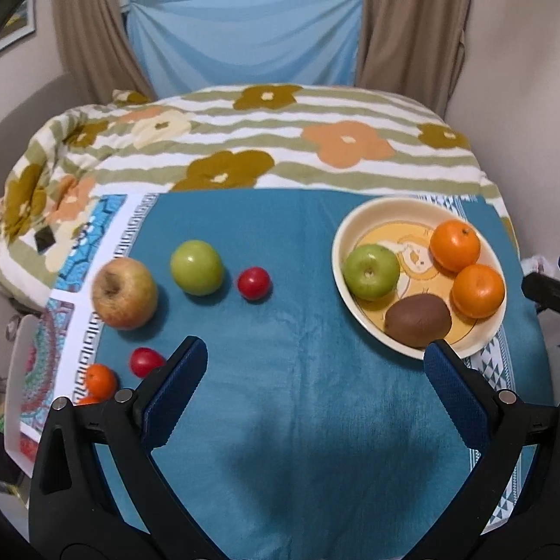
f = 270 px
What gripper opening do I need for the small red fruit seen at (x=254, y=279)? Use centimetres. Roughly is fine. Probably around 3 centimetres.
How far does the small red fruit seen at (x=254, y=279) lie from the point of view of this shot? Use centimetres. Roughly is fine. Looks like 24 centimetres.
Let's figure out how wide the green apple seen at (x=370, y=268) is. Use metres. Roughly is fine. Somewhere near 0.05 metres.
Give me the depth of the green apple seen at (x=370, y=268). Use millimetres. Close to 226 millimetres.
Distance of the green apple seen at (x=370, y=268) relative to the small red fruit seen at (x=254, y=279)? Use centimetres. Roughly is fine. Roughly 11 centimetres in a straight line.
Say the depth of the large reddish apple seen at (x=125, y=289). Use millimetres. I'd say 191 millimetres.
